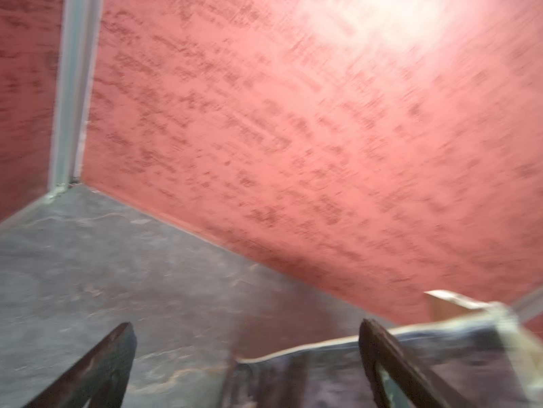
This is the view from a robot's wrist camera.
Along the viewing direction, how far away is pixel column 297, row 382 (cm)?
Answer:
25 cm, roughly.
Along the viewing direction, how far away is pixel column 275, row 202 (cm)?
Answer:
53 cm, roughly.
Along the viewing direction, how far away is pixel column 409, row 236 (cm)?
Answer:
59 cm, roughly.
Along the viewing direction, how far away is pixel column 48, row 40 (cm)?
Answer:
30 cm, roughly.
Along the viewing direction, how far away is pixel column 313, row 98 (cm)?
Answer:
42 cm, roughly.
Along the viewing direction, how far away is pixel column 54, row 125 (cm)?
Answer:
38 cm, roughly.
